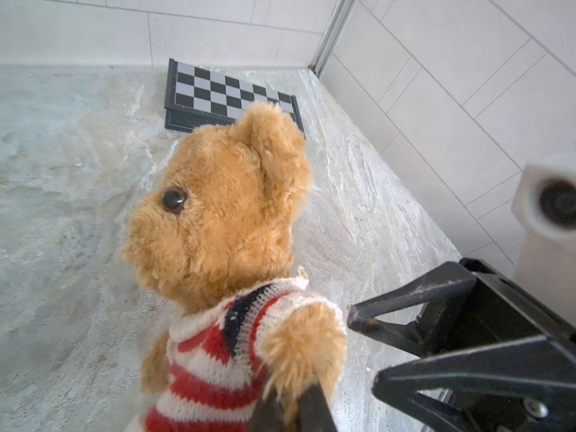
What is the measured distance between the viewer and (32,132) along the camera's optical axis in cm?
33.0

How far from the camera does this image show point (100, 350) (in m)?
0.242

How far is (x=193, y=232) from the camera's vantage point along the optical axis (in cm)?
13.3

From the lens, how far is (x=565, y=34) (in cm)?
41.3

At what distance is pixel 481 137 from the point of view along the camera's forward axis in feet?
1.737

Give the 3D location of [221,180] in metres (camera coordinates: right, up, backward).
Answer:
(-0.038, 0.018, -0.139)

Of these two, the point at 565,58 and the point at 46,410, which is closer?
the point at 46,410

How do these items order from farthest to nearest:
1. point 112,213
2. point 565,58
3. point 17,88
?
point 565,58
point 17,88
point 112,213

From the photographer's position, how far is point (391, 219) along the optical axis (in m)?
0.528

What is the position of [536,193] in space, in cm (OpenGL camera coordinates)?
(11.3, 0.9, -10.9)

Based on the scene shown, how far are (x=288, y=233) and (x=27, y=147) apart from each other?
0.382 meters

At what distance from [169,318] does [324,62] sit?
0.754 metres

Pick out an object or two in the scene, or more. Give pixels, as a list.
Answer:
- red-and-white striped sweater [211,365]

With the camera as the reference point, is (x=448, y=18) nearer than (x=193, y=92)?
No

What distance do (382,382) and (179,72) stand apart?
510 millimetres

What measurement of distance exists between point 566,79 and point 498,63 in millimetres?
107

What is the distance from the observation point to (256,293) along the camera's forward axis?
110 millimetres

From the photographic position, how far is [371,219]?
502 mm
